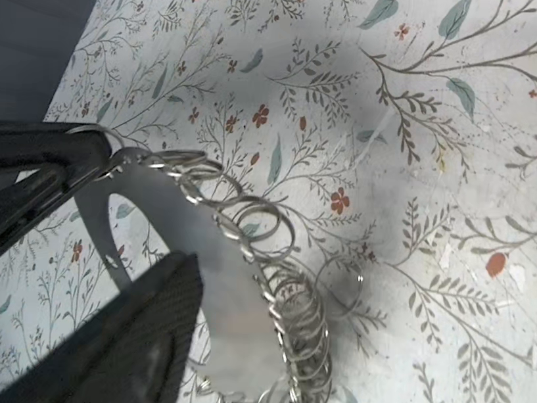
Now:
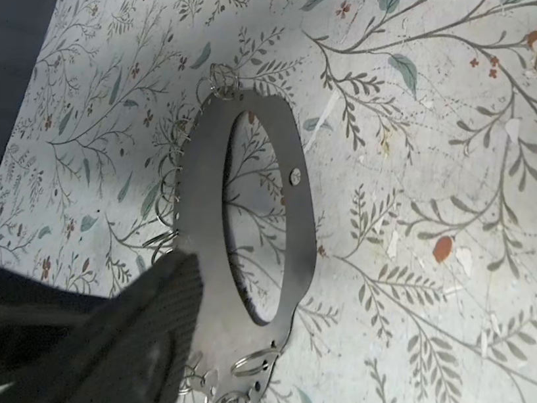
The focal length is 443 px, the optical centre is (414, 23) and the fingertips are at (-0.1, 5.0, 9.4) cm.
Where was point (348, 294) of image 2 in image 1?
[398, 300]
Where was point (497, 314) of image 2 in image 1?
out of view
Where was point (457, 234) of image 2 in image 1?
[511, 251]
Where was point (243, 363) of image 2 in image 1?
[287, 359]
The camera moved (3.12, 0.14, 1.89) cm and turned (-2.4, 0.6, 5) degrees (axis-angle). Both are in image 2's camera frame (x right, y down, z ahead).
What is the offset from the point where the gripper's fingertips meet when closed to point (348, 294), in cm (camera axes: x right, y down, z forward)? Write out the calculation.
Same point in image 1: (398, 300)
Lens distortion: small
Without the rotation = (398, 300) rotated by (2.4, -0.6, -5) degrees = (417, 275)
Disparity in x = 417 - 348 = 69 px
Pixels from centre = 417 - 414 = 3 px
Depth = (focal length · move right - pixels from centre · move ahead) / disparity = (443 · 3.12 - 3 · 1.89) / 69 = (1382.16 - 5.67) / 69 = 1376.49 / 69 = 19.9 cm
Right of the camera ≈ -2.9 cm
Down from the camera ≈ 11.4 cm
From the fingertips = (right, down, depth) - fingertips = (-2.9, 11.4, 19.9) - (-0.1, 5.0, 9.4) = (-2.8, 6.4, 10.5) cm
Between the fingers? no
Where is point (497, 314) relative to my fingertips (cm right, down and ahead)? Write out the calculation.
Same point in image 1: out of view, so can't triangulate
Depth ≈ 16.4 cm
Right of the camera ≈ 3.1 cm
Down from the camera ≈ 10.1 cm
From the fingertips = (right, down, depth) - fingertips = (3.1, 10.1, 16.4) - (-0.1, 5.0, 9.4) = (3.2, 5.1, 7.0) cm
Between the fingers? no
